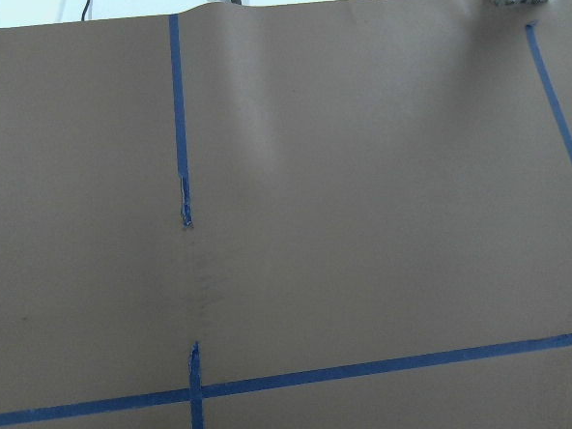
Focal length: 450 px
Out of the spot at column 544, row 222 and the spot at column 348, row 49, which one is the farther away? the spot at column 348, row 49
Not the pixel distance, the real one: how far is the spot at column 544, row 222 from the spot at column 160, row 47 (centimeters)? 43.8 cm
Find the distance between the spot at column 565, row 193 and the camera. (Unit: centimeters) 44.4 cm
The spot at column 257, row 155 — depth (centimeters)? 45.5 cm
what's the gap in depth from the spot at column 118, row 271 to the spot at column 160, row 47
(Unit: centimeters) 8.6 cm
